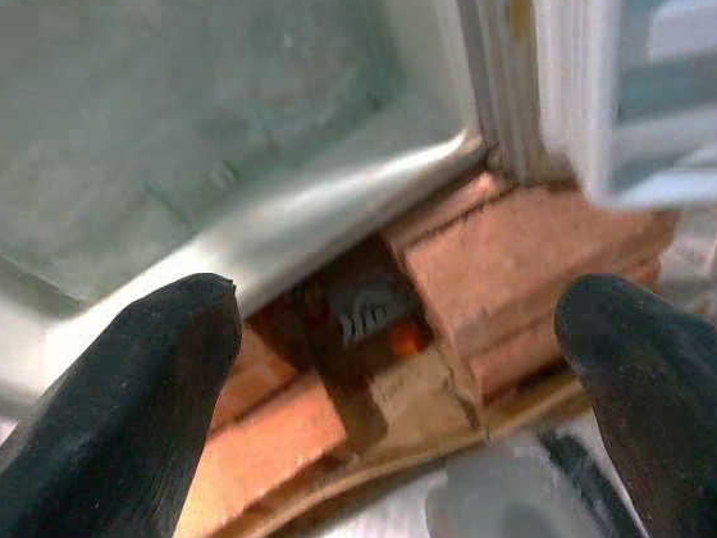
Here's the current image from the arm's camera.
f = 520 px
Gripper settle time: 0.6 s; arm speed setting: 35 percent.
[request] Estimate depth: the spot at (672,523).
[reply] 7.0 cm
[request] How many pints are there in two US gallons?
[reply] There are 16 pints in two US gallons.
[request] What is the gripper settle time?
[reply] The gripper settle time is 0.6 s.
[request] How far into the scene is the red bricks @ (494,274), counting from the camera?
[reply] 41.9 cm
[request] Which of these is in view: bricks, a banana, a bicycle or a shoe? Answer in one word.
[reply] Bricks
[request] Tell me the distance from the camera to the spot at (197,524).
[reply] 52.0 cm
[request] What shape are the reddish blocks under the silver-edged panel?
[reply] They are rectangular blocks.
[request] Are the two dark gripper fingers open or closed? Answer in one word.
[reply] Open
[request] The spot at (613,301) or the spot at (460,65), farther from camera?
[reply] the spot at (460,65)
